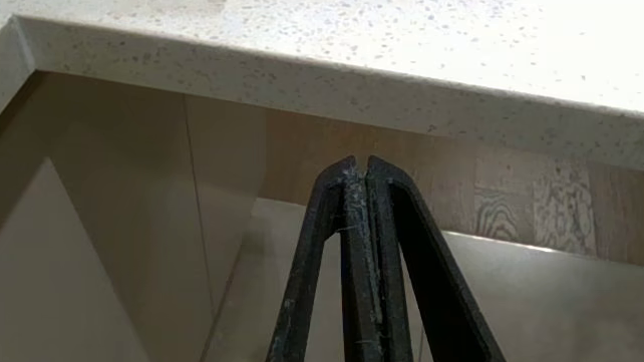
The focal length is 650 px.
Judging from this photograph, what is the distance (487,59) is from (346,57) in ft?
0.235

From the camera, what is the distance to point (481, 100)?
32.5cm

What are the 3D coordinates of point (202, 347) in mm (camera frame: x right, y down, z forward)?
(-200, 276, 1062)

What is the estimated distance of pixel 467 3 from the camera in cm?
37.3

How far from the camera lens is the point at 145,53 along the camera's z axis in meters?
0.342

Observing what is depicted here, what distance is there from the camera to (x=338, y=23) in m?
0.350

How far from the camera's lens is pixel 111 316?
2.008ft

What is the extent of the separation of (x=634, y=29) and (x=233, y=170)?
0.740m

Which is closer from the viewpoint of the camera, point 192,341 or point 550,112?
point 550,112

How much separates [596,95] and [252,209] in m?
0.991

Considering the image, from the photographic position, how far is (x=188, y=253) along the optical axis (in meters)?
0.852

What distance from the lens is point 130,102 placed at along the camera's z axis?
0.563 m

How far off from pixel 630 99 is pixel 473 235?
42.76 inches

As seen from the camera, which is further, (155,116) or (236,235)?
(236,235)

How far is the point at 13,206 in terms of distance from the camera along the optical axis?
0.402m

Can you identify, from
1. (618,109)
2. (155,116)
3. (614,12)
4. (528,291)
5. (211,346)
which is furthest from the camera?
(528,291)

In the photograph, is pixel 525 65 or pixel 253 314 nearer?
pixel 525 65

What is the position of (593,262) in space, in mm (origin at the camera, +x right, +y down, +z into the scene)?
(560, 170, 1354)

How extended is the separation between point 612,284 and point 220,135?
87.5 centimetres

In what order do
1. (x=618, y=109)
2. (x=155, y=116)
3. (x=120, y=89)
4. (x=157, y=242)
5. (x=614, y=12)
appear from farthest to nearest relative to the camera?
(x=157, y=242)
(x=155, y=116)
(x=120, y=89)
(x=614, y=12)
(x=618, y=109)

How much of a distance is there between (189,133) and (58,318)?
305 millimetres

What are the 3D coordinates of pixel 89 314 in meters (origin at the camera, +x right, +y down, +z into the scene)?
(-0.202, 0.116, 0.555)

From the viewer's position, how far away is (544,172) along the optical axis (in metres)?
1.525
